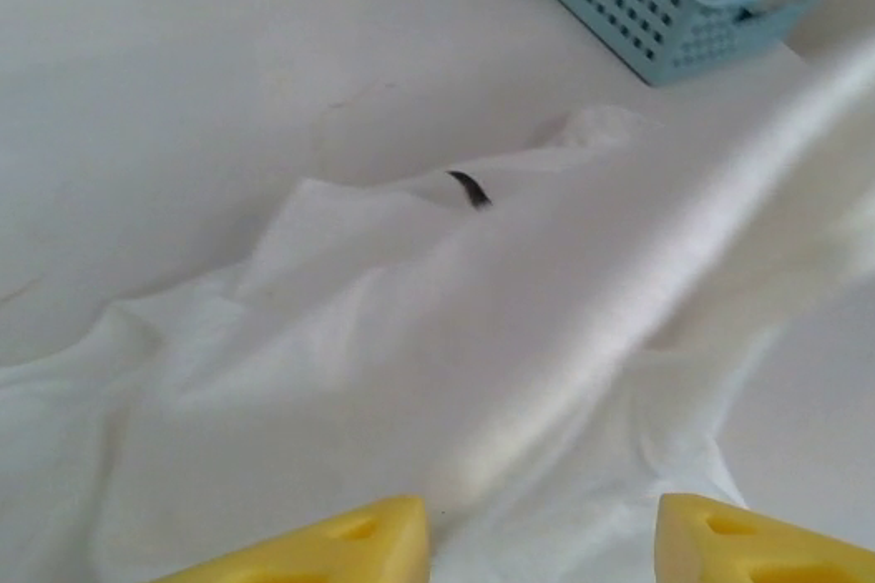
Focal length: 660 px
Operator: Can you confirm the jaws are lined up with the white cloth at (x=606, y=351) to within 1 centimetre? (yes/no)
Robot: No
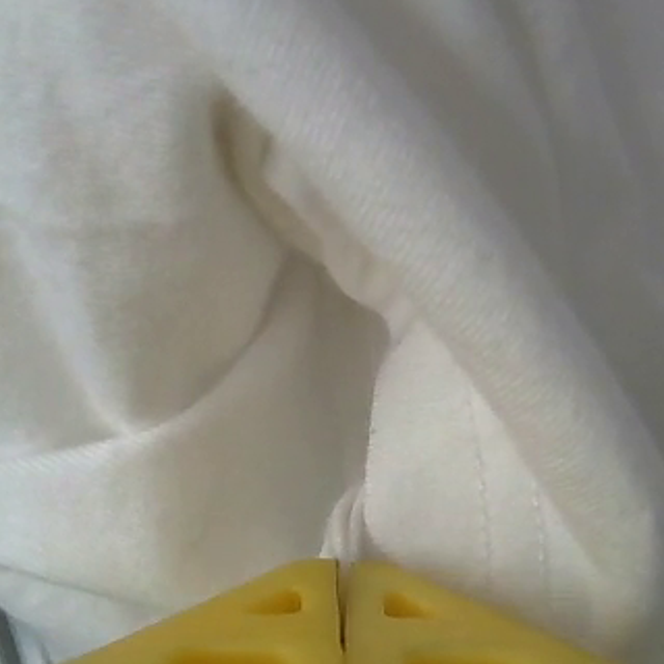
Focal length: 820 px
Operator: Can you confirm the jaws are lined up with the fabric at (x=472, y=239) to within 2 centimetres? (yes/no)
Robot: No
